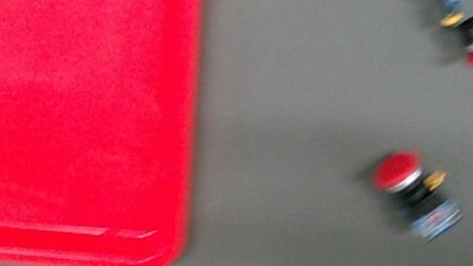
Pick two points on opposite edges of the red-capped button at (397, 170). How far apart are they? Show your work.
True size ≈ 4.2 cm
Edge pixels: (375, 184), (419, 158)
Apparent size = √((419 - 375)² + (184 - 158)²) = 51 px
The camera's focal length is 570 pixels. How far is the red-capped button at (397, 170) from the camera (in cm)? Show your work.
Distance from the camera = focal length · true size / apparent size = 570 · 4.2 / 51 = 46.9 cm
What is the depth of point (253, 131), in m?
0.497
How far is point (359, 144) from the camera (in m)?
0.498
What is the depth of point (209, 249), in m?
0.539
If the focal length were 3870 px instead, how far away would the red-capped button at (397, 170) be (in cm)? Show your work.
Distance from the camera = focal length · true size / apparent size = 3870 · 4.2 / 51 = 318.7 cm
